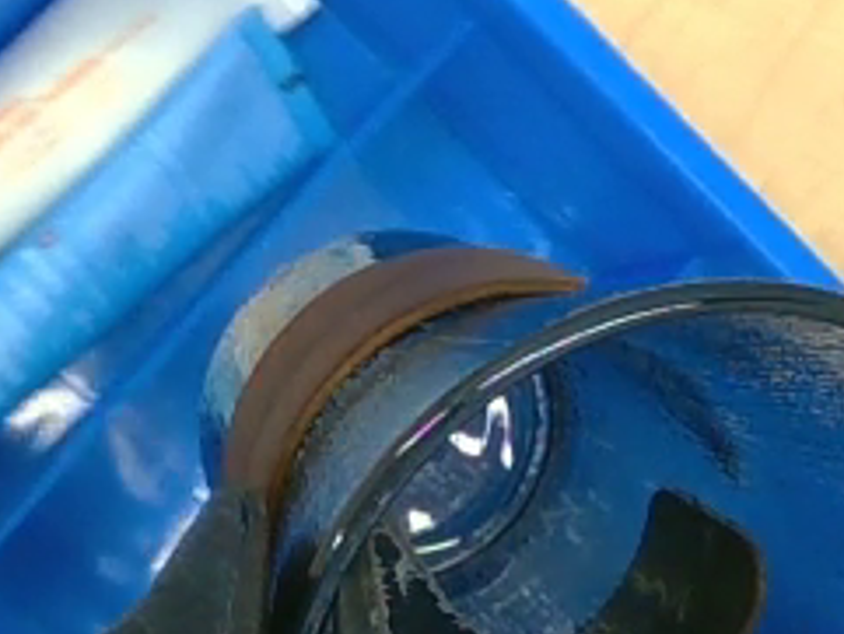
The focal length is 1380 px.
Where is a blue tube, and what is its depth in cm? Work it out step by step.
Pixel: (239, 124)
Opposite edges: (44, 222), (129, 310)
Span in pixels = √((129 - 44)² + (310 - 222)²) = 122 px
Actual span ≈ 3.0 cm
Depth = focal length × actual span / span in pixels = 1380 × 3.0 / 122 = 33.9 cm
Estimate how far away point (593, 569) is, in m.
0.183
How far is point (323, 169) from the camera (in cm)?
37.9
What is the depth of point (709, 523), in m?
0.171
